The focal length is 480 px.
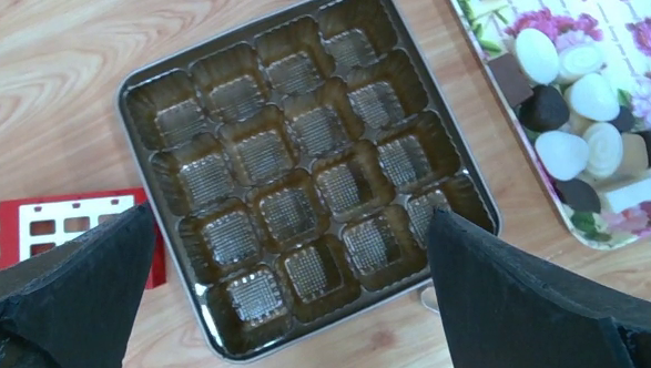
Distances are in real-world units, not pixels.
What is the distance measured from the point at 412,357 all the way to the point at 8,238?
0.27 m

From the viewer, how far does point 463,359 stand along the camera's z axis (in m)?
0.12

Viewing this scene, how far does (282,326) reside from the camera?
290 mm

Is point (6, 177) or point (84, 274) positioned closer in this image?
point (84, 274)

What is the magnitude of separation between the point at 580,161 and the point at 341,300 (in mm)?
183

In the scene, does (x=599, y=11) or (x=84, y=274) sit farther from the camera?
(x=599, y=11)

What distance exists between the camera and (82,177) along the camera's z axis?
328mm

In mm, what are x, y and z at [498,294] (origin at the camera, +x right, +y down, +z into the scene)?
(36, 23, 104)

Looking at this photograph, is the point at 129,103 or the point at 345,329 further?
the point at 345,329

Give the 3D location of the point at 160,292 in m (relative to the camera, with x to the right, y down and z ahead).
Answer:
(-0.112, 0.073, 0.323)

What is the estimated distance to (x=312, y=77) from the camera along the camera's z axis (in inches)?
13.00

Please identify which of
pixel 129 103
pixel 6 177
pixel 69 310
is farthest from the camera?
pixel 6 177

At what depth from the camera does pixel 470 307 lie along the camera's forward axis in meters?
0.12

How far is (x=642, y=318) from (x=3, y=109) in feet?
1.26

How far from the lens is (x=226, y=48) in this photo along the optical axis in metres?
0.29

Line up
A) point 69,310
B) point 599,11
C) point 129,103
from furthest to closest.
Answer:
1. point 599,11
2. point 129,103
3. point 69,310

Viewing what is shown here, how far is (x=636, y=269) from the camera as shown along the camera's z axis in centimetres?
34.3

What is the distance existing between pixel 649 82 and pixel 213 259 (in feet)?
1.08

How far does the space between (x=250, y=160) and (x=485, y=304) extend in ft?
0.78

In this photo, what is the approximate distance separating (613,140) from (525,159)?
0.06 m

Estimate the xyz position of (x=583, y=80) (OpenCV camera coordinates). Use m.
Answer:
(0.174, -0.070, 0.330)

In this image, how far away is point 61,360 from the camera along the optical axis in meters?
0.09

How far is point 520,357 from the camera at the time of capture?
0.309ft
